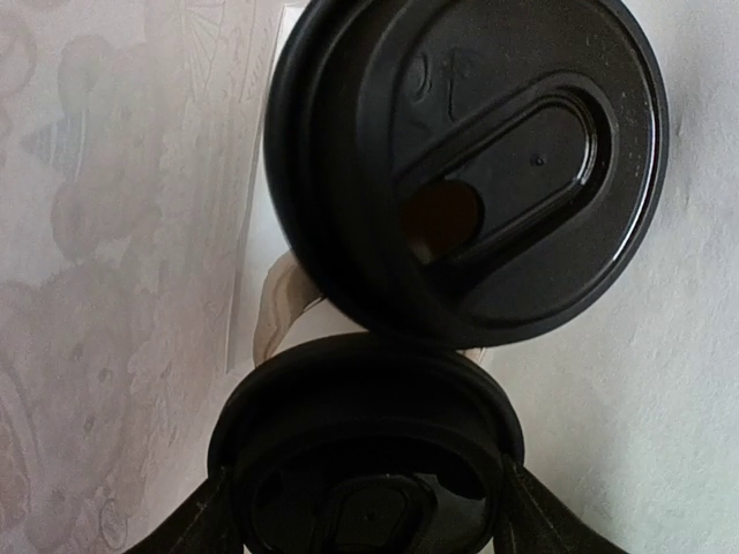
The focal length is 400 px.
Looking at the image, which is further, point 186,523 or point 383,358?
point 383,358

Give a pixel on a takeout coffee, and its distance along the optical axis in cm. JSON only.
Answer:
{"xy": [364, 450], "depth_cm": 7.6}

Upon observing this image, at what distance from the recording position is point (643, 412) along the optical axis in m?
0.154

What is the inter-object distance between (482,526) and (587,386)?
12.3 centimetres

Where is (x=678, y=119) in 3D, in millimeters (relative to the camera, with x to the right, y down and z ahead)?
(143, -72, 128)

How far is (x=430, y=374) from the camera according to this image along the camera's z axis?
88 mm

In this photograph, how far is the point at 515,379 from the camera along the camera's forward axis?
0.192 meters

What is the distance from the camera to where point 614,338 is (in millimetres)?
161

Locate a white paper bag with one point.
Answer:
[104, 231]

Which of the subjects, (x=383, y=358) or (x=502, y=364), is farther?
(x=502, y=364)

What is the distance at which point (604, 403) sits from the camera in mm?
166

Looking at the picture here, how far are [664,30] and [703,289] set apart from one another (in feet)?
0.400

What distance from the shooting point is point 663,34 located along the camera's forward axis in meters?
0.121

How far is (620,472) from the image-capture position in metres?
0.163

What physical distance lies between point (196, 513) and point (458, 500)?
5.7 cm

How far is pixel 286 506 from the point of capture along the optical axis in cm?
7.7

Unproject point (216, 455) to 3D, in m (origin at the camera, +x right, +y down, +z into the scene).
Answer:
(-0.035, 0.043, 0.086)

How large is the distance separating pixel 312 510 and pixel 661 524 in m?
0.214

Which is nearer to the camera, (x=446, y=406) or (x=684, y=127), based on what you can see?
(x=446, y=406)
